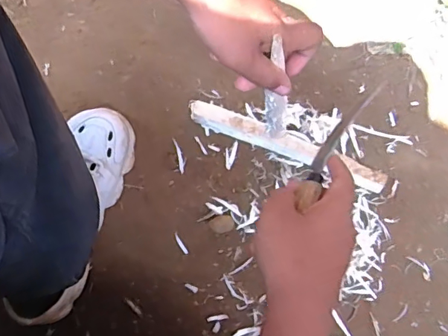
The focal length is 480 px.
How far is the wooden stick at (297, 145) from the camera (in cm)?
62.6
